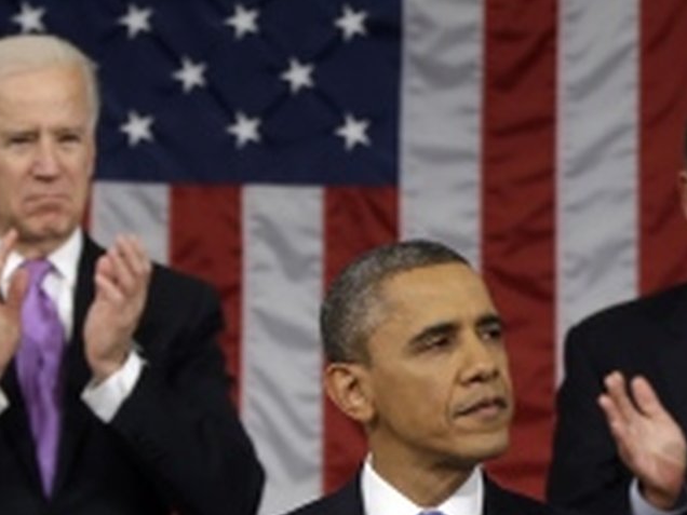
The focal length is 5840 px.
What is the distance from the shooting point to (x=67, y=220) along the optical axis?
1045 centimetres

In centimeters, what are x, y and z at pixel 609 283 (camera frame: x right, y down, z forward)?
(64, 6, 1413)

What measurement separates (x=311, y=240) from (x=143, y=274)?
405cm

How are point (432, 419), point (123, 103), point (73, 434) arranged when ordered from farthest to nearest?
point (123, 103) > point (73, 434) > point (432, 419)

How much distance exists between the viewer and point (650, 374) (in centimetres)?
1050

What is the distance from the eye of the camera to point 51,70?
10559 millimetres

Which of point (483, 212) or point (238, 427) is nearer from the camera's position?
point (238, 427)

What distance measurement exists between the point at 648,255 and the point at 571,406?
11.9ft

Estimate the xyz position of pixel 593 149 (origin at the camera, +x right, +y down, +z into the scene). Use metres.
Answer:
(0.60, -0.26, 14.13)

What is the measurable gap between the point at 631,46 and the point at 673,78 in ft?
0.42

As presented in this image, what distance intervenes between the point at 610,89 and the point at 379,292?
18.0ft

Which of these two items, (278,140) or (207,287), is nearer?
(207,287)

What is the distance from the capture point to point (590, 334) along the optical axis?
10637 mm

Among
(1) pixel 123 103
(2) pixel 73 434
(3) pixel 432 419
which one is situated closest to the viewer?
(3) pixel 432 419

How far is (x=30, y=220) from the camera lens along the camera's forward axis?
10.4 m

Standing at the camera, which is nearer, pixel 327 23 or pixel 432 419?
pixel 432 419

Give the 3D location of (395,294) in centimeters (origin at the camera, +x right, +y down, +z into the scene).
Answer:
(8, 5, 868)

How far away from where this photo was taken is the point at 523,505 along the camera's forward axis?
8.58 metres

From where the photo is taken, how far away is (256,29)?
1400 centimetres

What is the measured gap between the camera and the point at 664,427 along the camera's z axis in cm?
960

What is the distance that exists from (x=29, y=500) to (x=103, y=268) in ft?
1.73

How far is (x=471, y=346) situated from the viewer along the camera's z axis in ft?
27.9

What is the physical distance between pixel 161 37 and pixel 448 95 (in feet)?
2.37
